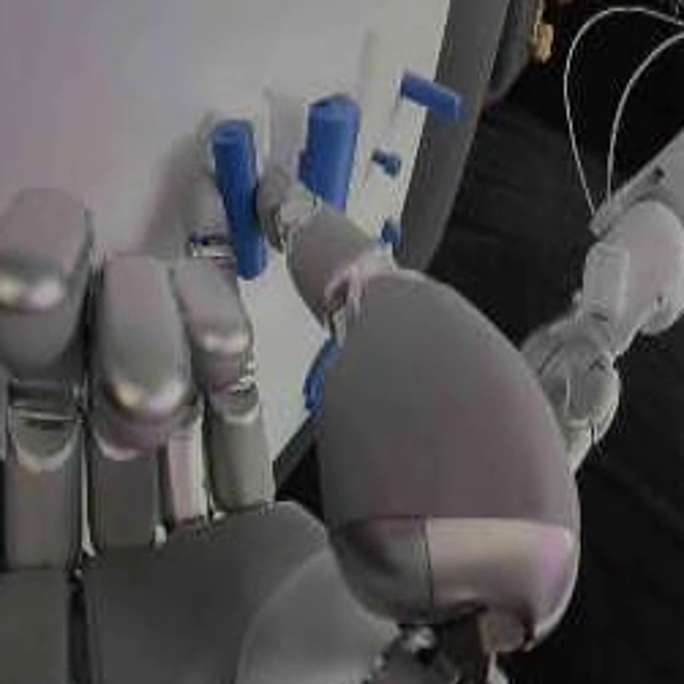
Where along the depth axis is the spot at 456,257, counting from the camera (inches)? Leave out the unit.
55.2
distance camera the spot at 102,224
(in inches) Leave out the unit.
3.9
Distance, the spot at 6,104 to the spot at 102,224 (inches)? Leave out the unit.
1.8
